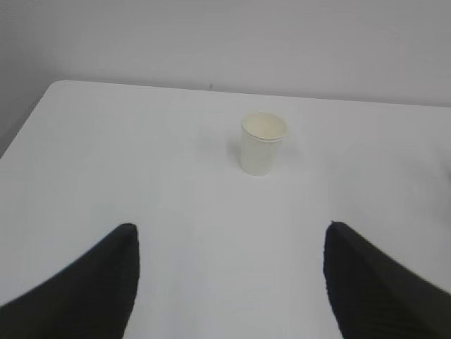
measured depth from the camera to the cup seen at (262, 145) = 521 mm
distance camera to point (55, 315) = 65 mm
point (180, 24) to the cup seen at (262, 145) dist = 310 mm
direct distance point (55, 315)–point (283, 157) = 563 mm
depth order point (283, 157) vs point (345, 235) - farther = Point (283, 157)
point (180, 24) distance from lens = 664 mm
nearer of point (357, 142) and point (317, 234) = Point (317, 234)
